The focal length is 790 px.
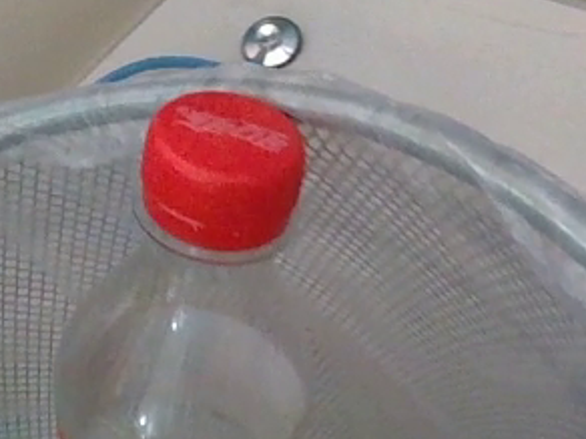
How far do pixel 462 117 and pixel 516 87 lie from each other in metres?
0.041

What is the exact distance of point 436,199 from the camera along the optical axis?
15.7cm

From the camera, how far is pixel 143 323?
16.7 centimetres

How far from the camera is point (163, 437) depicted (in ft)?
0.560

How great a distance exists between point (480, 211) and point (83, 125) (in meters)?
0.101

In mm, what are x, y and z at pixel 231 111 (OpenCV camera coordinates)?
(-11, -20, 151)

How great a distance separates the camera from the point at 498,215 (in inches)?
5.69

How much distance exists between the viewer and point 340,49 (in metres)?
0.599

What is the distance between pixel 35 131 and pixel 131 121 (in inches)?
0.95

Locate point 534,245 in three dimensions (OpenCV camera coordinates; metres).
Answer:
(0.043, 0.005, 0.139)

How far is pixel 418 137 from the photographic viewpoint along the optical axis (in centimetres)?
15.4

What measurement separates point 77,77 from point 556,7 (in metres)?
0.433

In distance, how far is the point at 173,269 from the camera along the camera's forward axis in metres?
0.159

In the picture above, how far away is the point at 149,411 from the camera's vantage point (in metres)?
0.170

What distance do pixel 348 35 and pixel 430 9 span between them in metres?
0.064

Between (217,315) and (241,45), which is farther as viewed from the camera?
(241,45)

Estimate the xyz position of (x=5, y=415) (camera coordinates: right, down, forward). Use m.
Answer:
(-0.090, 0.062, 0.246)

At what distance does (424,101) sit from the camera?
0.542 meters

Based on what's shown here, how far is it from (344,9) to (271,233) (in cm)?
50.6
